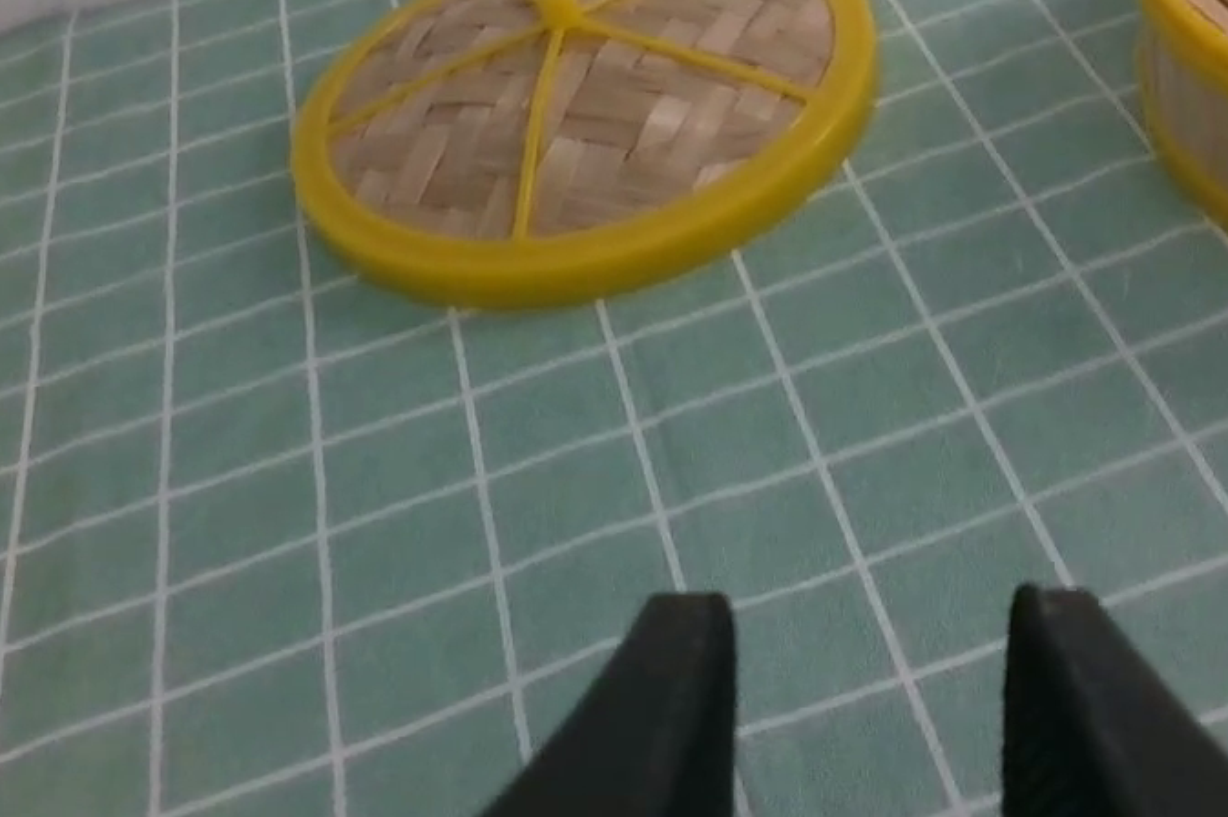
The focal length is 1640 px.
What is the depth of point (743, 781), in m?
0.41
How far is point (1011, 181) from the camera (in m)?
0.57
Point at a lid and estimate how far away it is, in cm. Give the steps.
Position in the image: (593, 112)
Endpoints: (301, 202), (871, 27)
Span in pixels = sqrt((871 - 301)**2 + (202 - 27)**2) = 596 px
Actual span ~ 21.7 cm
Depth = focal length * actual span / span in pixels = 1640 * 21.7 / 596 = 59.7 cm
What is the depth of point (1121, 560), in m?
0.44
